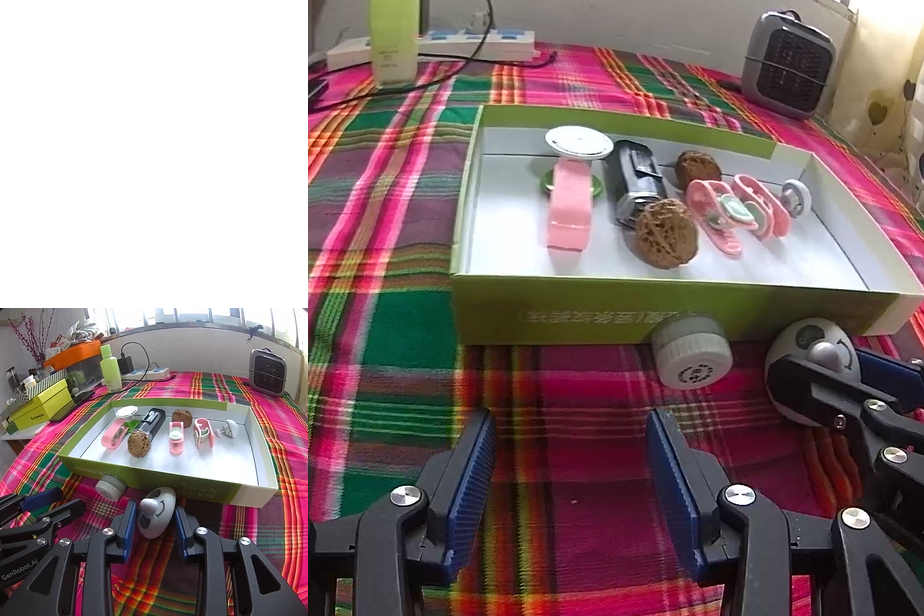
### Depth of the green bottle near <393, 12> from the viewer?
Around 24.4 cm

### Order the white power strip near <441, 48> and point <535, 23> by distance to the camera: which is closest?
The white power strip near <441, 48>

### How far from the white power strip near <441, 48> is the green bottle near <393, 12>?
Around 11.4 cm

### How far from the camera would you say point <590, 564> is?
Around 10.2 cm

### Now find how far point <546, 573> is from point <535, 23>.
Around 67.6 cm

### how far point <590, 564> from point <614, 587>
Around 1.1 cm

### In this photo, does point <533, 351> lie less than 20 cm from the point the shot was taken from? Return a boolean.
True

